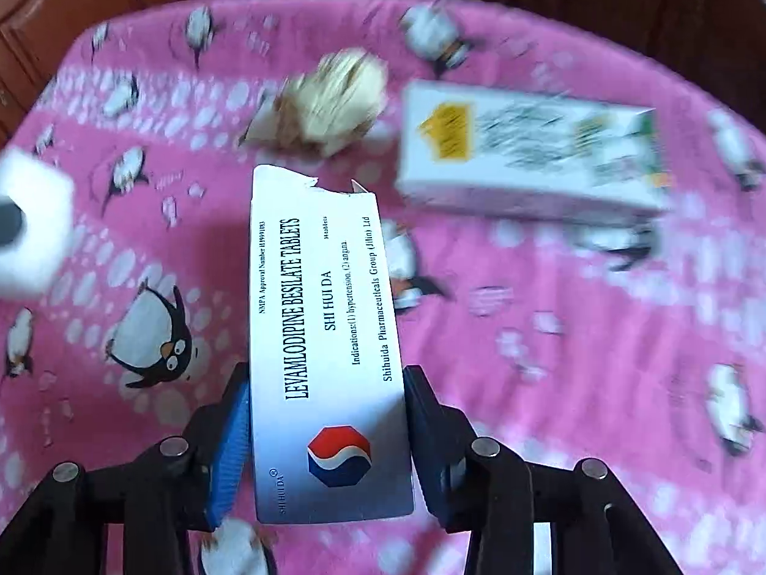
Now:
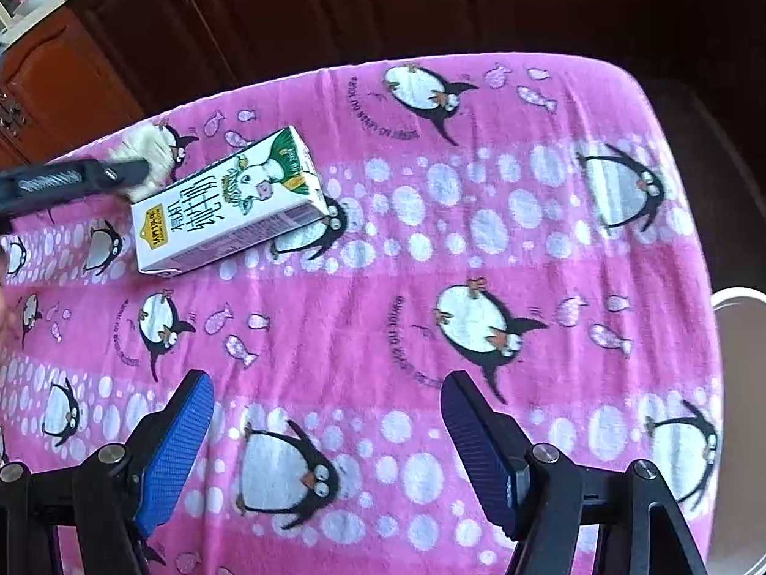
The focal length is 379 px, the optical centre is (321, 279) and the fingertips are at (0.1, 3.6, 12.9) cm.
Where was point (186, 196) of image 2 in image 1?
[512, 118]
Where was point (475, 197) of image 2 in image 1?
[750, 282]
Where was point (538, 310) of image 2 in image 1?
[762, 413]
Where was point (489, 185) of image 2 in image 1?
[760, 276]
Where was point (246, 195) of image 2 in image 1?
[601, 161]
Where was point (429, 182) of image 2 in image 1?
[726, 245]
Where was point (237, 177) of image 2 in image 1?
[594, 134]
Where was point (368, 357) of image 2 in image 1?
[654, 414]
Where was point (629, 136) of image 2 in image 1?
out of view
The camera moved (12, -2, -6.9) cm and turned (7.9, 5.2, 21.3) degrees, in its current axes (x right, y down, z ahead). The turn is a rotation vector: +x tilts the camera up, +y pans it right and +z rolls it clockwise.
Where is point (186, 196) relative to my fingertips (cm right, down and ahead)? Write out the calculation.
Same point in image 1: (512, 118)
Lens distortion: too large to triangulate
Estimated depth ≈ 21.1 cm
Right of the camera ≈ -8.0 cm
Down from the camera ≈ -5.0 cm
From the fingertips = (right, down, depth) - fingertips = (-8.0, -5.0, 21.1) - (0.1, 3.6, 12.9) = (-8.1, -8.6, 8.2) cm
Is that point where the fingertips would close? no
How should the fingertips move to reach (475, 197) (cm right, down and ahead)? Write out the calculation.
Same point in image 1: (750, 282)
Lens distortion: too large to triangulate
Estimated depth ≈ 19.1 cm
Right of the camera ≈ 8.4 cm
Down from the camera ≈ -4.5 cm
From the fingertips = (right, down, depth) - fingertips = (8.4, -4.5, 19.1) - (0.1, 3.6, 12.9) = (8.3, -8.1, 6.2) cm
Is that point where the fingertips would close? no
